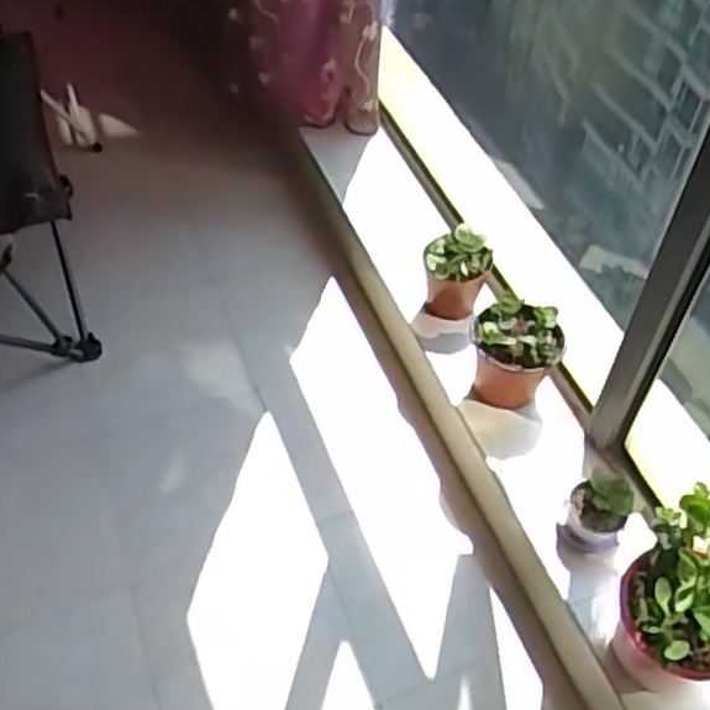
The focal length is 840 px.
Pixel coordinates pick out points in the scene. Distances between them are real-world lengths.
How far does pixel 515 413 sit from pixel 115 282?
0.889 m

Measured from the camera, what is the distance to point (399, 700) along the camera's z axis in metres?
1.227

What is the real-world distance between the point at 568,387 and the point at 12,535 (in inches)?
37.67

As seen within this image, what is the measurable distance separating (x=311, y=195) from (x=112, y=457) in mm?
691

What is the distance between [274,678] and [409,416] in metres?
0.507

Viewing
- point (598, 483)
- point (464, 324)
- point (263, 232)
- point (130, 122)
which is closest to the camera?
point (598, 483)

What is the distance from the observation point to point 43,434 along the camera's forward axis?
1.485 meters

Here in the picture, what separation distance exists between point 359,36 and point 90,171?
2.323 ft

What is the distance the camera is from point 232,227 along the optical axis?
1857 mm

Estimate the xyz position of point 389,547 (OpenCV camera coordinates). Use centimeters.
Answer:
(5.7, 32.0, 139.3)

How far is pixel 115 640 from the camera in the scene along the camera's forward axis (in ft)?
4.186

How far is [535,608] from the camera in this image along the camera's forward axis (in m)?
1.240

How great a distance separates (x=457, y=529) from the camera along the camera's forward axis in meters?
1.379

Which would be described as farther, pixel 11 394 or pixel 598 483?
pixel 11 394

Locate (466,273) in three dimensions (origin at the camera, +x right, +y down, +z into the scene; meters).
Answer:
(0.189, -0.139, 1.432)

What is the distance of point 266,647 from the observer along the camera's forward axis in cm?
127.0

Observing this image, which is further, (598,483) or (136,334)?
(136,334)

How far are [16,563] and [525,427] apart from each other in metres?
0.855

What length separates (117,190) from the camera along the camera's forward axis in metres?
1.937

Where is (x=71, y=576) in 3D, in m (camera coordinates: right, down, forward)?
(-0.456, 0.355, 1.336)

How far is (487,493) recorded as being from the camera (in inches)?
52.58

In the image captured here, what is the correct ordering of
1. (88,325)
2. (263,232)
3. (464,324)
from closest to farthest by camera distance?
(464,324)
(88,325)
(263,232)
